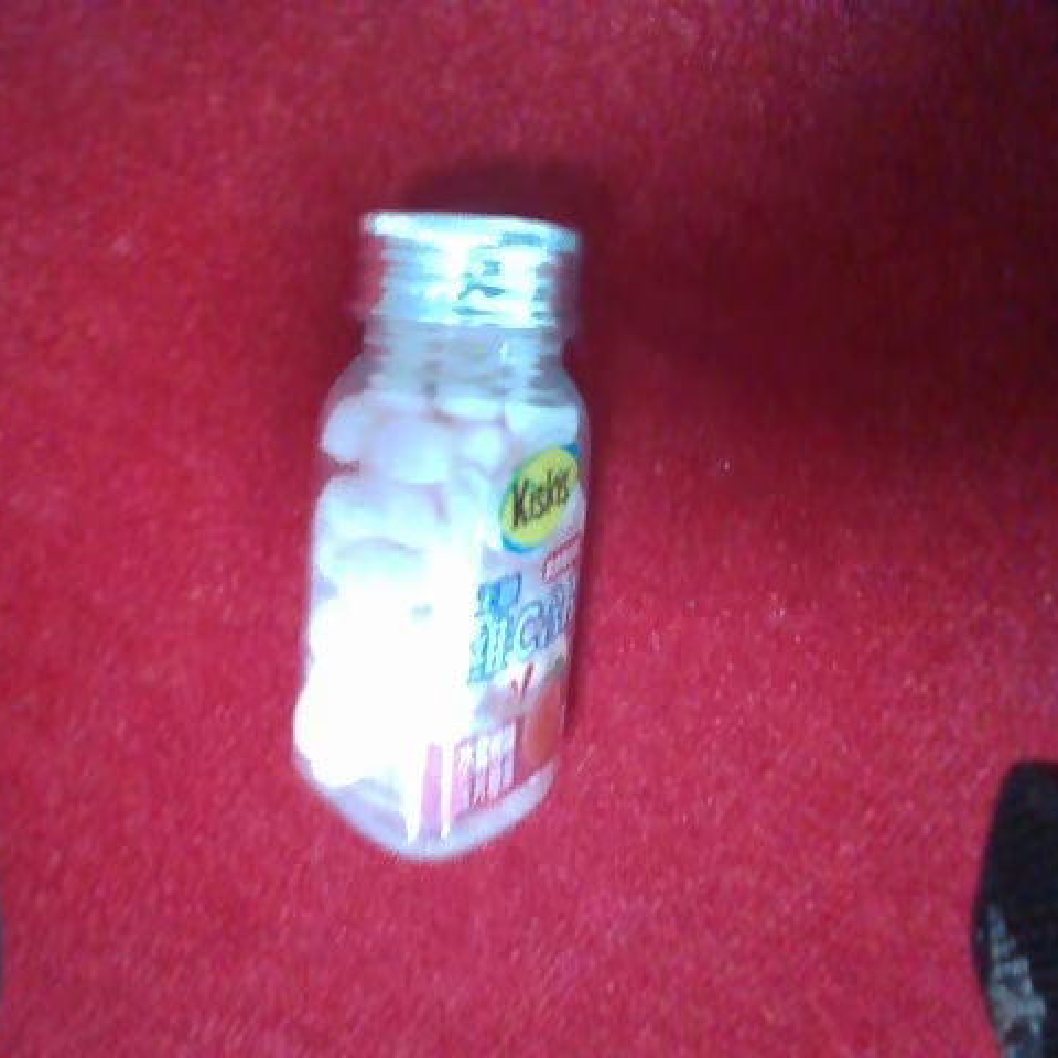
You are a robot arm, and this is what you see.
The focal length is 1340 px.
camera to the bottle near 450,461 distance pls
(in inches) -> The bottle near 450,461 sits about 6.9 inches away.
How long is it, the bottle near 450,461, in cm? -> Best guess, 8.6 centimetres.
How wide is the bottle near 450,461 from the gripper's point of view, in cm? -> It measures about 4.0 centimetres.
